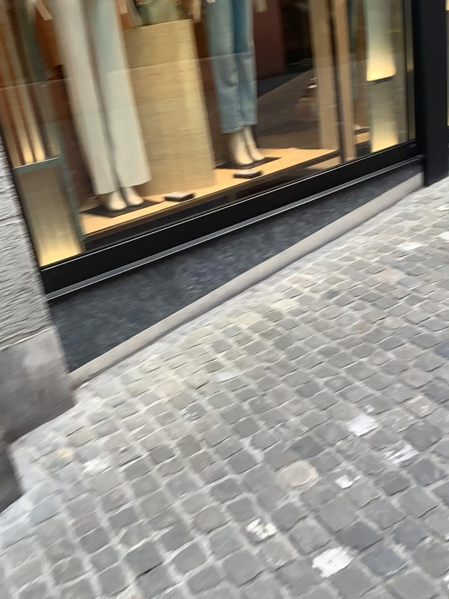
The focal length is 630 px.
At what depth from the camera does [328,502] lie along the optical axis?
6.12 feet

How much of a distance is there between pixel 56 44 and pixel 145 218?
91 centimetres

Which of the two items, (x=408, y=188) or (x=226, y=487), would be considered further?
(x=408, y=188)

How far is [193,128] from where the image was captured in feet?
11.4

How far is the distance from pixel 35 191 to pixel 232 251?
1077 mm

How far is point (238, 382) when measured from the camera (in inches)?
99.6

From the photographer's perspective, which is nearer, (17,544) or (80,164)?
(17,544)

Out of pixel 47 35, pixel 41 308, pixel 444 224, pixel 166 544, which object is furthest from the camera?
pixel 444 224

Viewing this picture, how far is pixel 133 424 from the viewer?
7.93 ft

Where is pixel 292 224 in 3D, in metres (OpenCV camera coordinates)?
(0.37, -0.40, 3.40)

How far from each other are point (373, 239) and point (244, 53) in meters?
1.41

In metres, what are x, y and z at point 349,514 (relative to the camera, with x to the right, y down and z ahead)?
(0.36, 0.62, 1.81)

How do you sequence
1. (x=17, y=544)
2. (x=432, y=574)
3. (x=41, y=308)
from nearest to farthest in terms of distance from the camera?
(x=432, y=574) < (x=17, y=544) < (x=41, y=308)

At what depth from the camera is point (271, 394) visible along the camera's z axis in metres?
2.42

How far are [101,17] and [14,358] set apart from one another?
5.62 ft

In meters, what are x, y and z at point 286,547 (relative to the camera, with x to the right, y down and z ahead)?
(0.17, 0.69, 1.75)

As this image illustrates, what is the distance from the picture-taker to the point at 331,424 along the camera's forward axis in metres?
2.19

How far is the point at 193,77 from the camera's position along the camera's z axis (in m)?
3.39

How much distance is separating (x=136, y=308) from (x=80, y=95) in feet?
3.58

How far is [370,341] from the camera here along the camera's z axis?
2596 mm

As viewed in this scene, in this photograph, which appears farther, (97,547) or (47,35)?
(47,35)

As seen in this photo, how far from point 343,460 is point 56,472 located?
39.5 inches

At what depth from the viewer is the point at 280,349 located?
105 inches
